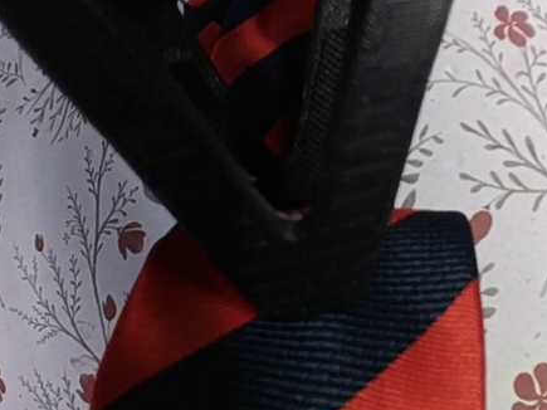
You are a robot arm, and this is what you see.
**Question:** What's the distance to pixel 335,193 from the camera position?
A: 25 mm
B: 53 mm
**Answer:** B

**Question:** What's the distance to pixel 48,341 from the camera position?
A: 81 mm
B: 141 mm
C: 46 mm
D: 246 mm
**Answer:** B

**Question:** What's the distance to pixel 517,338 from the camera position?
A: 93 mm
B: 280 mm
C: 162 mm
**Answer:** A

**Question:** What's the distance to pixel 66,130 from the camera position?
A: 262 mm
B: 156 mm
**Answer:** B

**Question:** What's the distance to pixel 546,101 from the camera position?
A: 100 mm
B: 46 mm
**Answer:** A

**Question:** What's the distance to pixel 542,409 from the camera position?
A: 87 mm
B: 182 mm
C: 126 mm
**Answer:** A

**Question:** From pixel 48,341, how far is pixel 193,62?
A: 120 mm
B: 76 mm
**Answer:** A

